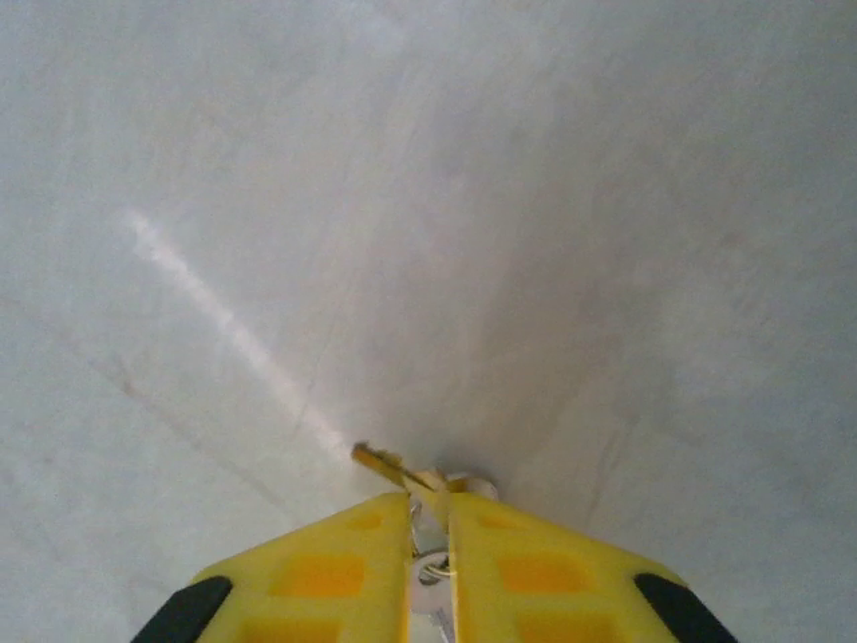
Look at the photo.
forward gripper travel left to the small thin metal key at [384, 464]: 0.6 centimeters
